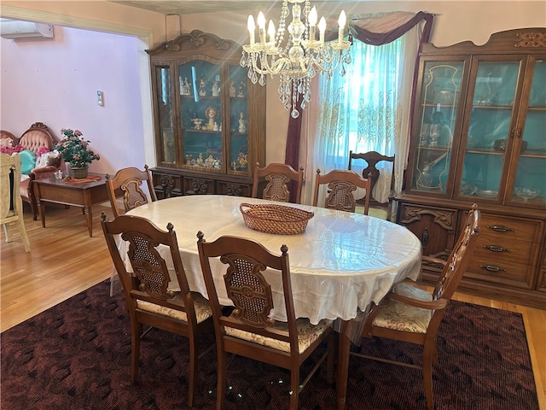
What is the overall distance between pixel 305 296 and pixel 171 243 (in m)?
0.66

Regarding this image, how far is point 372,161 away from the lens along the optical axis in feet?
11.9

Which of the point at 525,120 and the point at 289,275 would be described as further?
the point at 525,120

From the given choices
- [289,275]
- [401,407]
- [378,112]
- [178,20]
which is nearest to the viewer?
[289,275]

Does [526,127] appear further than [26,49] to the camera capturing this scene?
No

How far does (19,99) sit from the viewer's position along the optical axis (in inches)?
230

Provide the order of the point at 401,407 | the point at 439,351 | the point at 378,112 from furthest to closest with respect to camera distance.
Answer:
the point at 378,112 → the point at 439,351 → the point at 401,407

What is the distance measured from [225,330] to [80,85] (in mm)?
4574

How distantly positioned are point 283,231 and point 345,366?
2.48 ft

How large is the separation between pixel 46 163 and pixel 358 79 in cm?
398

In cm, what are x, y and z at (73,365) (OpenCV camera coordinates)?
(-115, 92, 236)

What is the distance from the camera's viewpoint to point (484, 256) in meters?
3.18

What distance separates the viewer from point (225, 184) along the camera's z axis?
4.10m

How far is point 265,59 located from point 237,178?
1793 millimetres

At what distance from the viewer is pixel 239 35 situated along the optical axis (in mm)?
4102

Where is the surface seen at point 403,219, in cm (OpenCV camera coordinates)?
(108, 12, 338)

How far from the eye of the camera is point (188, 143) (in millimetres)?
4332

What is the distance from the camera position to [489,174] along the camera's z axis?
3.21m

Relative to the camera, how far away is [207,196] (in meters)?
3.16

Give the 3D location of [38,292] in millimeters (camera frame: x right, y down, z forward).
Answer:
(-1830, 683, 3191)

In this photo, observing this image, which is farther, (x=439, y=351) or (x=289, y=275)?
(x=439, y=351)

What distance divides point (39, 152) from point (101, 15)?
2508 millimetres

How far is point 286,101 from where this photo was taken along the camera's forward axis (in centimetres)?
250
